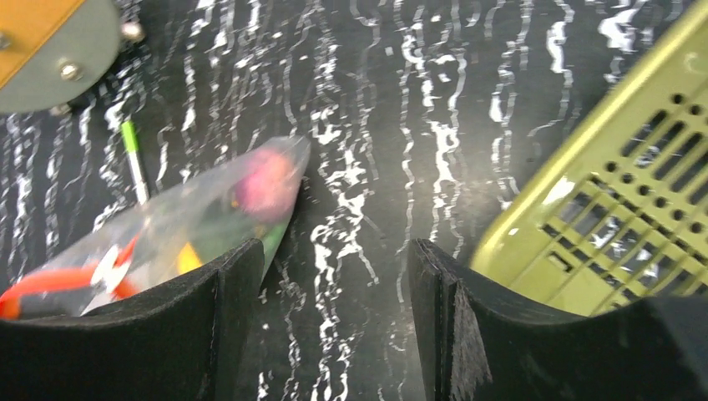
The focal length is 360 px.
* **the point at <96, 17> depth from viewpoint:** 416 mm.
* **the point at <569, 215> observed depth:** 320 mm.
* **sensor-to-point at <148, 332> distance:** 64 mm.
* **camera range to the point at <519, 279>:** 326 mm.
